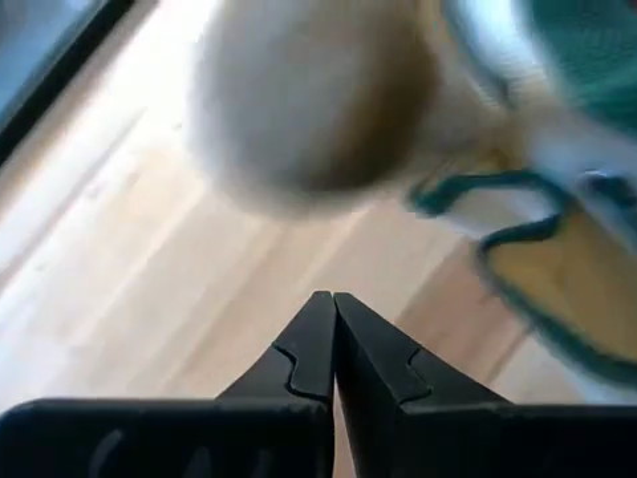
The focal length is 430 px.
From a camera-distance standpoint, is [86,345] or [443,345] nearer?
[443,345]

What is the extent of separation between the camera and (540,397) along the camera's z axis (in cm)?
16.5

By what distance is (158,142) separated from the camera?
10.94 inches

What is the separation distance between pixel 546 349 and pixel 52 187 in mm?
320

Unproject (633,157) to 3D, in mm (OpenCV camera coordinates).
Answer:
(117, -30, 167)

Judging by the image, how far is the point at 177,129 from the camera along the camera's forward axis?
0.907 ft

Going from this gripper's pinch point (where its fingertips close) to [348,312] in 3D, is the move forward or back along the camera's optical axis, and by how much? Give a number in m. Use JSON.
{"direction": "back", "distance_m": 0.018}

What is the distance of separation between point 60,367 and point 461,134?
0.838 ft

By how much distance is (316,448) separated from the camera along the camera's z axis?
0.119 feet

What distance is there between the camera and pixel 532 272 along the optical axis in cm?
17.8

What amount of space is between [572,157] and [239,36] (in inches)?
8.47

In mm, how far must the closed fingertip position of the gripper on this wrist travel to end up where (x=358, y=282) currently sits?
94

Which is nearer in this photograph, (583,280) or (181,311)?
(583,280)

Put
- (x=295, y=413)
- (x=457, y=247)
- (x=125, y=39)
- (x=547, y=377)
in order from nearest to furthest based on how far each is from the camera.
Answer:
1. (x=295, y=413)
2. (x=547, y=377)
3. (x=457, y=247)
4. (x=125, y=39)

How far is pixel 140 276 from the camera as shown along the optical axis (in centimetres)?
24.6

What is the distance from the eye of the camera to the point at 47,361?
249mm

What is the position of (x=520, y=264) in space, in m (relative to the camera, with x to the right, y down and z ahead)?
(0.082, 0.011, 0.181)

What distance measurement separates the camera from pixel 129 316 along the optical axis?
0.785 ft

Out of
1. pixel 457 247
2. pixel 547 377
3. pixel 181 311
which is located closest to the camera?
pixel 547 377

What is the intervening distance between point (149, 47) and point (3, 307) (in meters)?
0.214

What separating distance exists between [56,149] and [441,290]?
295 mm

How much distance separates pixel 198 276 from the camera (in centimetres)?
23.3

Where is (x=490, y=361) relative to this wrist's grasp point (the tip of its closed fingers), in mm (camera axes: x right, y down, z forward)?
(65, 29, 65)

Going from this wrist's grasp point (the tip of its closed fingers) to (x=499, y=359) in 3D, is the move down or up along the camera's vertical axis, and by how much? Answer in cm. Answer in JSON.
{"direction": "down", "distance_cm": 2.8}

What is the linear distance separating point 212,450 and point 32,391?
277mm

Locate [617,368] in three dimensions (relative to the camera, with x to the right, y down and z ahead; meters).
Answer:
(0.106, 0.046, 0.157)
